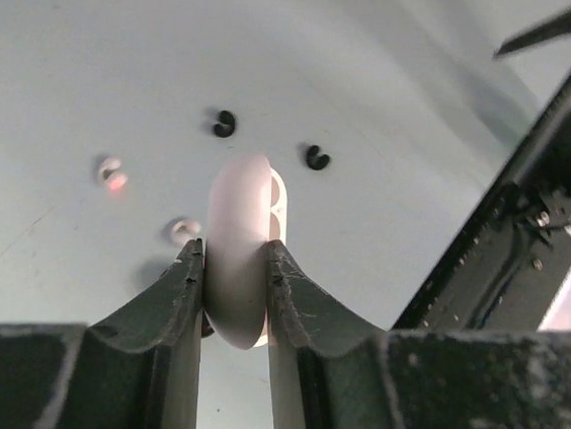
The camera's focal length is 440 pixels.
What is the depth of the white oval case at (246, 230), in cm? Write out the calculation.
Real size ~ 6.2 cm
Edges: (236, 345), (253, 155)
Size in the image = sqrt((253 - 236)**2 + (345 - 155)**2) = 191 px
Distance from the camera = focal length * real size / size in the image = 440 * 6.2 / 191 = 14.3 cm
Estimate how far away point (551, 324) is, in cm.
48.9
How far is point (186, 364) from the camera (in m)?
0.09
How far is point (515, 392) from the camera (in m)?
0.03
